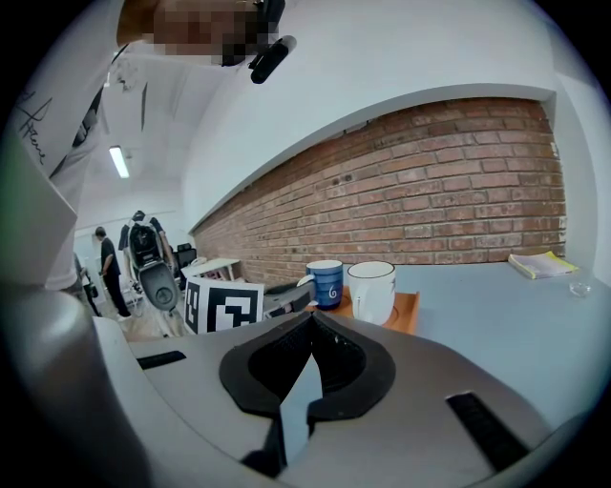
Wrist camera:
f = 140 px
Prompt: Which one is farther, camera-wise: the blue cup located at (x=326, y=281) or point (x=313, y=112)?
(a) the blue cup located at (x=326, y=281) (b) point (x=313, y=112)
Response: (b)

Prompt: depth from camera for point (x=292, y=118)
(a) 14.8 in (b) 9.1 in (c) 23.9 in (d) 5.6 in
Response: (c)

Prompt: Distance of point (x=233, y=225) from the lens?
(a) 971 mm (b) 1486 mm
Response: (b)

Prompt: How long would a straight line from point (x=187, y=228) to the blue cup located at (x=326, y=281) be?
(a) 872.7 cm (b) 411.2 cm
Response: (b)

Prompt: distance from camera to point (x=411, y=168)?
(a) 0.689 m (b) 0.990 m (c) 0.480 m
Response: (c)

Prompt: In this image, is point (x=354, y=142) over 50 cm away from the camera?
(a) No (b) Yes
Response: (b)

